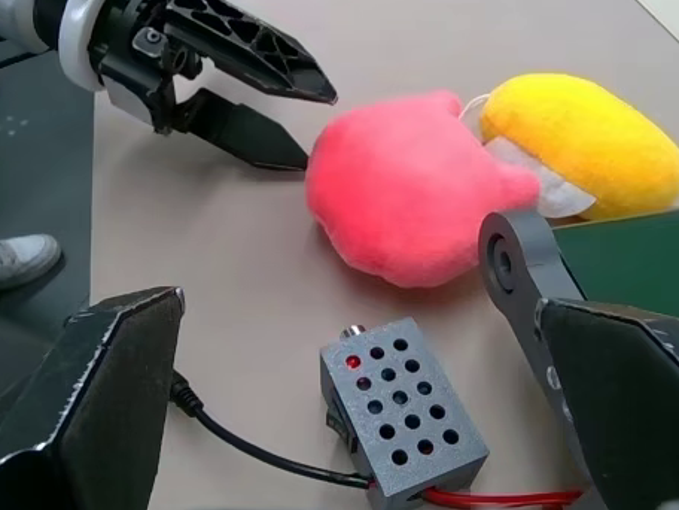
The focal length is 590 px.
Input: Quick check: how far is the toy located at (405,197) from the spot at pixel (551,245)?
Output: 6.3 cm
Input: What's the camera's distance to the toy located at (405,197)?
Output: 24.5 cm
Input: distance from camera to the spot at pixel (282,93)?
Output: 27.0 cm
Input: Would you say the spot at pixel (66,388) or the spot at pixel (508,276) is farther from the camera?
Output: The spot at pixel (508,276)
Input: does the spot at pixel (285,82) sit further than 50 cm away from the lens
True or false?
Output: False
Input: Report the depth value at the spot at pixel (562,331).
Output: 9.6 cm
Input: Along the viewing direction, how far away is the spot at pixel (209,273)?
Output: 27.6 cm
